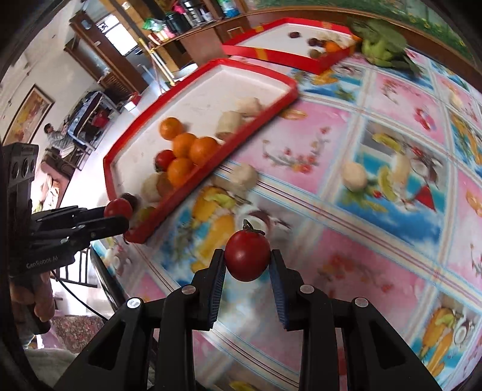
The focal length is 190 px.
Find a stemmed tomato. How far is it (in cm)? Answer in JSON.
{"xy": [247, 258], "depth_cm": 10.6}
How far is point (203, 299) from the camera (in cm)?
7.4
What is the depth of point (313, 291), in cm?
7.7
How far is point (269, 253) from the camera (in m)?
0.11
